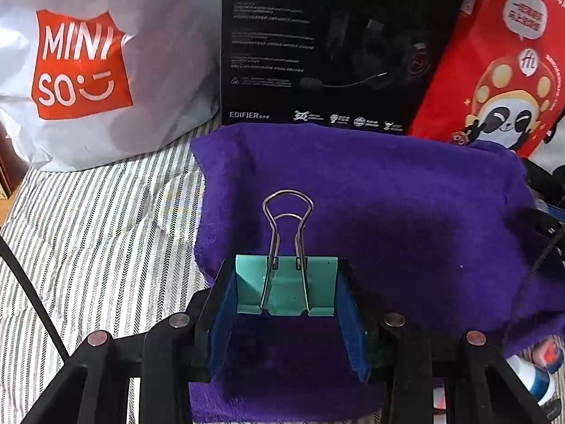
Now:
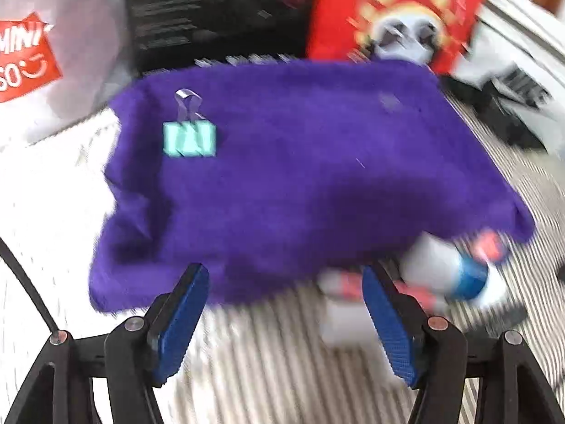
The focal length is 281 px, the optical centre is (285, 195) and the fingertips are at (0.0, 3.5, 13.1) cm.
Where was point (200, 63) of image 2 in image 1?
[302, 117]
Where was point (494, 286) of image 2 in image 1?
[548, 389]
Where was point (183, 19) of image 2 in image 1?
[290, 59]
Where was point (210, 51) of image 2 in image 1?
[313, 103]
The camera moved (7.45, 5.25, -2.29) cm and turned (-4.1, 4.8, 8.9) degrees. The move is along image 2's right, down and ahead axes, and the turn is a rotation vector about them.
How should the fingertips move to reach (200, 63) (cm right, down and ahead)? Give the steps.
In image 1: (302, 117)
Lens distortion: too large to triangulate
Depth ≈ 29.0 cm
Right of the camera ≈ -9.8 cm
Down from the camera ≈ -15.2 cm
From the fingertips = (right, down, depth) − fingertips = (-9.8, -15.2, 29.0) − (0.0, 3.5, 13.1) = (-9.8, -18.7, 15.9) cm
If I closed now, would that point be between the fingertips? no
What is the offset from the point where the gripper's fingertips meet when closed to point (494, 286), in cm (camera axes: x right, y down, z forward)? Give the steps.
In image 1: (548, 389)
Lens distortion: too large to triangulate
Depth ≈ 15.3 cm
Right of the camera ≈ 15.1 cm
Down from the camera ≈ 6.6 cm
From the fingertips = (right, down, depth) − fingertips = (15.1, 6.6, 15.3) − (0.0, 3.5, 13.1) = (15.1, 3.1, 2.2) cm
If I closed now, would that point be between the fingertips? no
